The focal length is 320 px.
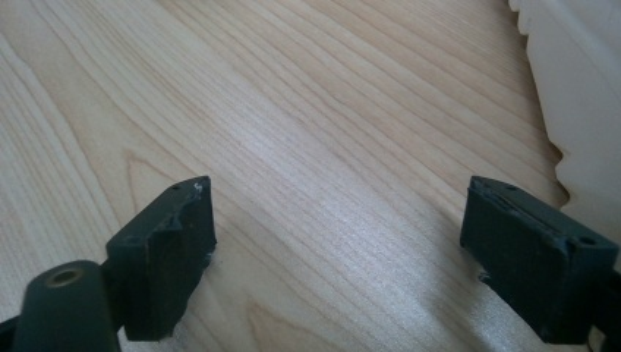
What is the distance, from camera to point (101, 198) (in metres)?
0.11

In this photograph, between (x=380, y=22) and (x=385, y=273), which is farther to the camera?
(x=380, y=22)

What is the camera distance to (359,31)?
0.501ft

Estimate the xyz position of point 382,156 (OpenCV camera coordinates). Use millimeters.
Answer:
(28, -7, 120)

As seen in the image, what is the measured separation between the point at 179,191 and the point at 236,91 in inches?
2.71

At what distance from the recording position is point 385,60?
144mm

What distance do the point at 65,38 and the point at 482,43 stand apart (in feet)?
0.66

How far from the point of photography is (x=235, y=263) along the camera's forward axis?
0.336 feet

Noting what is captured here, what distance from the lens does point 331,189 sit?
114mm

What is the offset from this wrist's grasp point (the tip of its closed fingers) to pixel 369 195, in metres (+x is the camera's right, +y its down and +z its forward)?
(0.012, 0.001, 0.000)

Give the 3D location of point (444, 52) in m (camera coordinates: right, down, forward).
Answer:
(0.062, -0.057, 0.146)

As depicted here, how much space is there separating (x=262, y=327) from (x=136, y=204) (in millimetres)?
62

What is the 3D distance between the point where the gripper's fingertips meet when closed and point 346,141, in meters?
0.02

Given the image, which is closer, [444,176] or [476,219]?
[476,219]

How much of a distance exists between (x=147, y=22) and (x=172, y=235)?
13.7cm

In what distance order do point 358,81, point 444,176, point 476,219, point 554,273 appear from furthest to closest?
point 358,81 > point 444,176 > point 476,219 > point 554,273

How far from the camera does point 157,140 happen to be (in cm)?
12.5

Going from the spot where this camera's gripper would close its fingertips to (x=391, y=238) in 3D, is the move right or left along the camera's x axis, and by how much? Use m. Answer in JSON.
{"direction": "right", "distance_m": 0.018}

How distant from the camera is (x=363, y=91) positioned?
0.14 m

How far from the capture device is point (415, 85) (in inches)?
5.37

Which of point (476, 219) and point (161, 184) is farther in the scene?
point (161, 184)

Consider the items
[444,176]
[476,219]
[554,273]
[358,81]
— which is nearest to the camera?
[554,273]

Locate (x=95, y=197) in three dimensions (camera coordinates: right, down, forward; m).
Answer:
(-0.077, 0.008, 0.114)

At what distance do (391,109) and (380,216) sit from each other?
0.05 meters

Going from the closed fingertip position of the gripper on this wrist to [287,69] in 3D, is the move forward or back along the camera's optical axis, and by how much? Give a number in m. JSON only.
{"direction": "forward", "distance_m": 0.029}

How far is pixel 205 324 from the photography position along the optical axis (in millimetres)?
94
